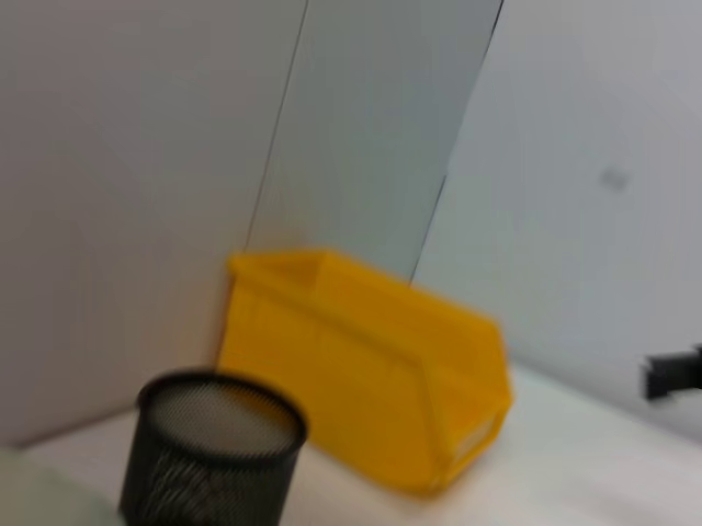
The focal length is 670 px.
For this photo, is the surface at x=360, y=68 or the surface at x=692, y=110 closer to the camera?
Pretty sure it's the surface at x=360, y=68.
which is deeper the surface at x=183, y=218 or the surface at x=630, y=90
It would be the surface at x=630, y=90.
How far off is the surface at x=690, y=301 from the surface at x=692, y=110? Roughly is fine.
Around 212 millimetres.
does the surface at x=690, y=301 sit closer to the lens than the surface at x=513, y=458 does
Nope.
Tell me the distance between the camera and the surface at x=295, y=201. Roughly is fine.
582 millimetres.
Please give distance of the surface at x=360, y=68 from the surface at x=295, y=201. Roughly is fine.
133 millimetres or so.
